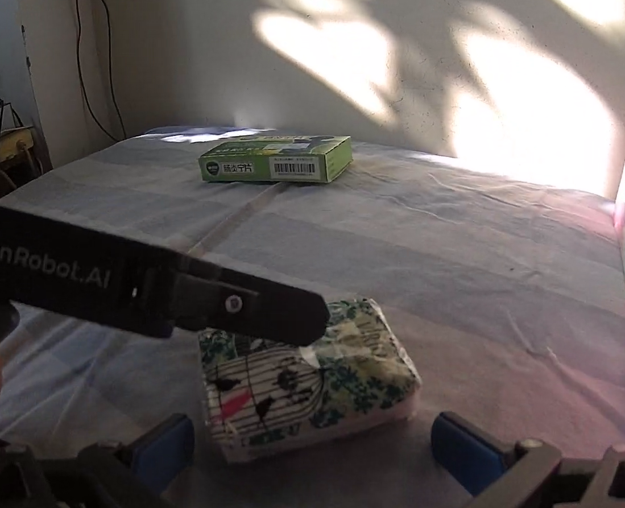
What's the distance from my viewpoint to point (613, 236)? (Unit: millimeters) 288 mm
How far is point (349, 265) from where the picture was taken? (Unit: millimeters) 248 mm
Kindly provide the distance between point (144, 111) and point (349, 265). (Unit: millimeters) 588 mm
which is deeper point (230, 149) or point (38, 77) point (38, 77)
